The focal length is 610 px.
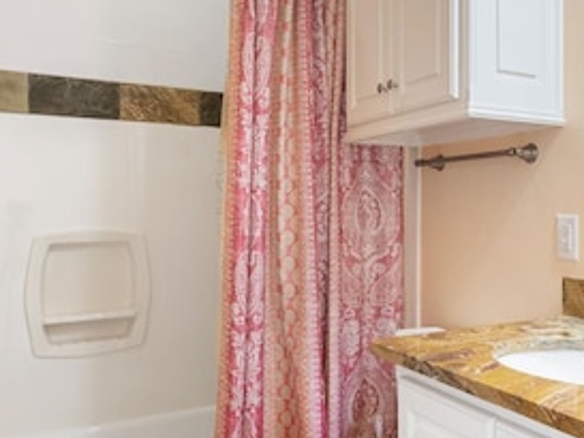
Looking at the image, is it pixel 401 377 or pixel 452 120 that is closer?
pixel 401 377

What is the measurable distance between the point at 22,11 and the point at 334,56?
123 centimetres

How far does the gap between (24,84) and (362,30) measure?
1.34 m

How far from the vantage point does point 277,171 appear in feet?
6.60

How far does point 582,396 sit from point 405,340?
1.57ft

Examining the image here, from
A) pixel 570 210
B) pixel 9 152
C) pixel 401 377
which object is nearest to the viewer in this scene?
pixel 401 377

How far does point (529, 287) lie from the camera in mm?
1663

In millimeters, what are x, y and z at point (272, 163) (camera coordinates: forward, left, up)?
(2020, 45, 179)

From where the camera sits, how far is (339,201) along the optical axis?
2068 millimetres

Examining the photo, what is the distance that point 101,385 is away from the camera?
266cm

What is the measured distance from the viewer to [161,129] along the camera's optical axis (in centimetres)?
273

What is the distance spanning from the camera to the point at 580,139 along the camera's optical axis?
1.48 metres

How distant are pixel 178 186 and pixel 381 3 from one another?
1292 mm

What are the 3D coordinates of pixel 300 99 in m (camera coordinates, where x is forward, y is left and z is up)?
(2.03, -0.04, 0.39)

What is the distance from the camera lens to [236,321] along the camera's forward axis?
6.44 feet

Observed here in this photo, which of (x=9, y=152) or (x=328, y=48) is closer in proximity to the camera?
(x=328, y=48)

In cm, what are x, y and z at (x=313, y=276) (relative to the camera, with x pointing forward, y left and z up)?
(202, -8, -19)

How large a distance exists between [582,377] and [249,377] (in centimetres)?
110

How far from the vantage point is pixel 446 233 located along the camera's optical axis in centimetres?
205

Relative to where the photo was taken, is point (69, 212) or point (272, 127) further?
point (69, 212)

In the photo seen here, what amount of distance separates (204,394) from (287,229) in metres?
1.12

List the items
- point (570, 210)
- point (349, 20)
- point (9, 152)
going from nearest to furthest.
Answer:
point (570, 210)
point (349, 20)
point (9, 152)

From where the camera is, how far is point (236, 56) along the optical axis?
6.49 feet
